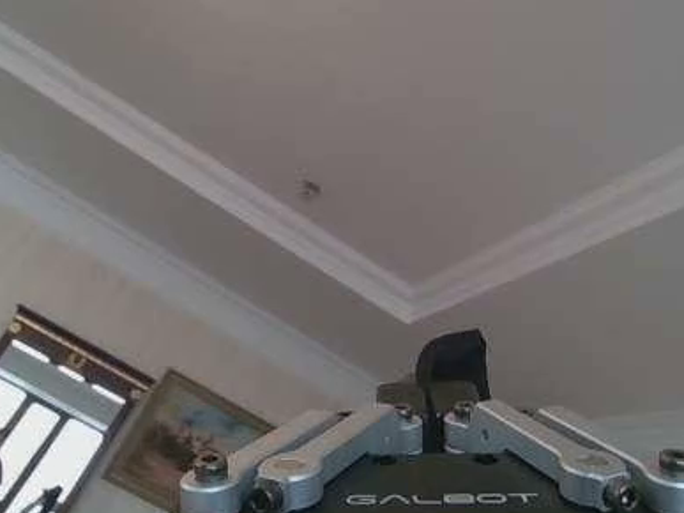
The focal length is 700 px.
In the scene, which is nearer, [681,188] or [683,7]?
[683,7]

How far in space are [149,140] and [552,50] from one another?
153.0 cm

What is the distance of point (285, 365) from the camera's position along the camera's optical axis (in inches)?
140.06

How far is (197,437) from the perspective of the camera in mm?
3330

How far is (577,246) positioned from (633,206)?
248 millimetres

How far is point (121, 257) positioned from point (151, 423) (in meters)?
0.772

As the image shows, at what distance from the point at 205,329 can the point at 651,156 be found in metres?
2.327

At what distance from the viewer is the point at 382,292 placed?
9.457 feet

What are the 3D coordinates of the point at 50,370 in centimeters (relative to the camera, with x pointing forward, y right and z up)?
(310.3, -125.6, -49.0)

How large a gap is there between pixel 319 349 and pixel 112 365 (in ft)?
3.324

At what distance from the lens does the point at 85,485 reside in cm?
308.8

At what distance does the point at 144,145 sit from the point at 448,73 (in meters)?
1.252

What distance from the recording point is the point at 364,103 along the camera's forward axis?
6.565 ft

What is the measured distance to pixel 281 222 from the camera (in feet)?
8.924

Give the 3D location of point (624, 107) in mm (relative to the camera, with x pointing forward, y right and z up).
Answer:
(1619, 675, 358)

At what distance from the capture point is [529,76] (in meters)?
1.667

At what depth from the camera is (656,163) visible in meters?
1.732

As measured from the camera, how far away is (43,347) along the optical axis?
310.5 centimetres

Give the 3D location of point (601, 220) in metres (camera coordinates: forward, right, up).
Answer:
(1.933, 0.734, 0.103)
